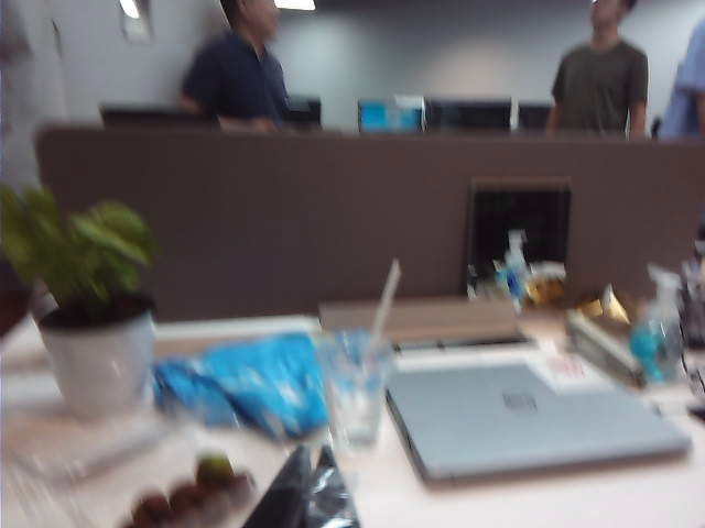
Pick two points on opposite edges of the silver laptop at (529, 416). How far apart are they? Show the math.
Actual size ≈ 32.1 cm
Edges: (398, 428), (645, 406)
Size in the image = √((645 - 398)² + (428 - 406)²) = 248 px
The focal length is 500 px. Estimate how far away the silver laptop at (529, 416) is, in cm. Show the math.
Depth = focal length · actual size / size in the image = 500 · 32.1 / 248 = 64.7 cm
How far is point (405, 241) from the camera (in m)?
0.90
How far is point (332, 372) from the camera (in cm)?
54.6
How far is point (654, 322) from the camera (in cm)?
75.3
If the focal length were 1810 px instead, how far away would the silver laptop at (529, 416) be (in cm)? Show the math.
Depth = focal length · actual size / size in the image = 1810 · 32.1 / 248 = 234.3 cm
